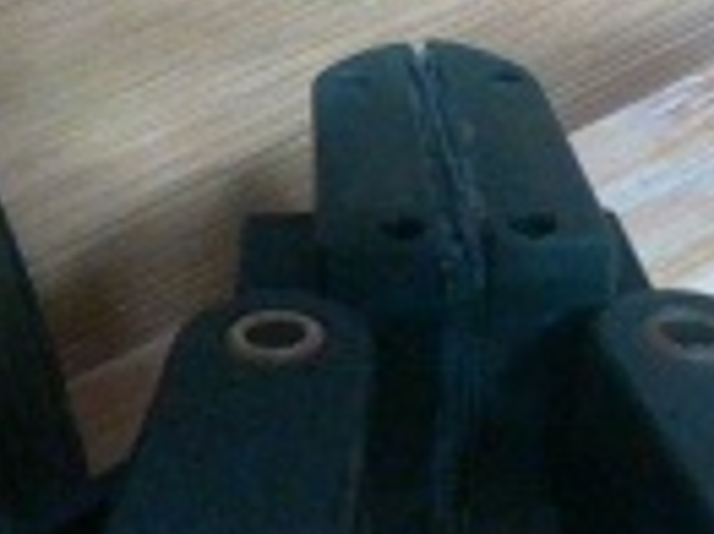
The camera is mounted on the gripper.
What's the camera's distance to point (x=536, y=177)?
About 3.3 in from the camera.
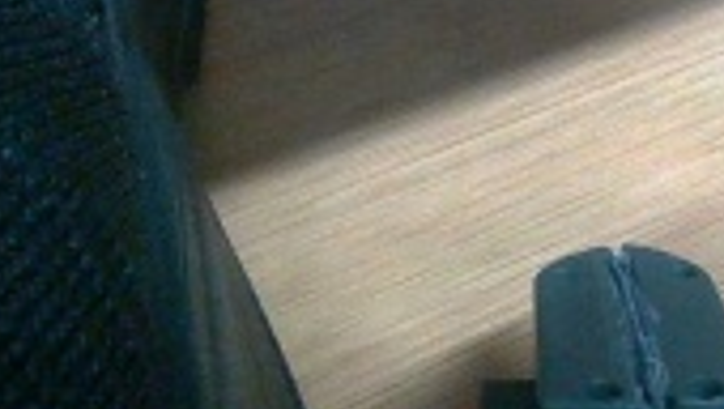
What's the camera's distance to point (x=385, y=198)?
About 5.5 in from the camera.
